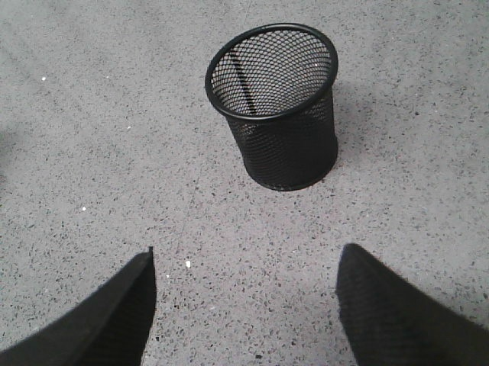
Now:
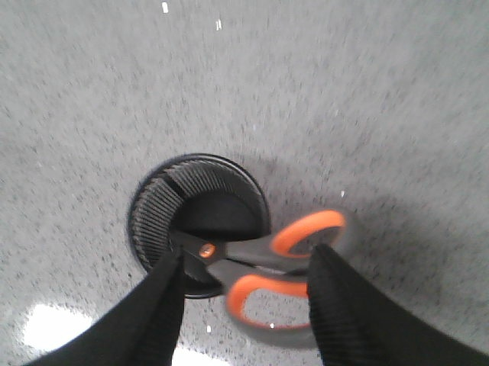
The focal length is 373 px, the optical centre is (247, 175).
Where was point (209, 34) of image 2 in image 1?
[265, 12]
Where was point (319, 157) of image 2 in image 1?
[386, 70]
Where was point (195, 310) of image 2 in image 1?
[282, 213]
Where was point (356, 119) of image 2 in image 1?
[415, 35]
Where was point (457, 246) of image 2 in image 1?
out of view
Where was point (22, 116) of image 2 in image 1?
[115, 96]
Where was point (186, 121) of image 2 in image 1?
hidden
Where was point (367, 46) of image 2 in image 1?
out of view
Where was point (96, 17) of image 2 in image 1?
[172, 23]
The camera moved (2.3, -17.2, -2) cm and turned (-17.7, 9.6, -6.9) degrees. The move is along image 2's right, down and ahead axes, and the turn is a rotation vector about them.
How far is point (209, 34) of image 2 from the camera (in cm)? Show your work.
Same point in image 1: (265, 12)
Lens distortion: small
Without the rotation = (265, 12) rotated by (17.7, -9.6, 6.9) degrees = (231, -153)
Shift in y = -153 - 34 = -187 px
Pixels from centre = -153 - 175 = -328 px
Depth = (focal length · move down - pixels from centre · move ahead) / shift = (373 · (-17.2) - (-328) · (-2)) / (-187) = (-6415.6 - 656) / (-187) = -7071.6 / (-187) = 37.8 cm
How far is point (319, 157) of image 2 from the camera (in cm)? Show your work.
Same point in image 1: (386, 70)
Lens distortion: small
Without the rotation = (386, 70) rotated by (17.7, -9.6, 6.9) degrees = (352, -44)
Shift in y = -44 - 157 = -201 px
Pixels from centre = -44 - 175 = -219 px
Depth = (focal length · move down - pixels from centre · move ahead) / shift = (373 · (-17.2) - (-219) · (-2)) / (-201) = (-6415.6 - 438) / (-201) = -6853.6 / (-201) = 34.1 cm
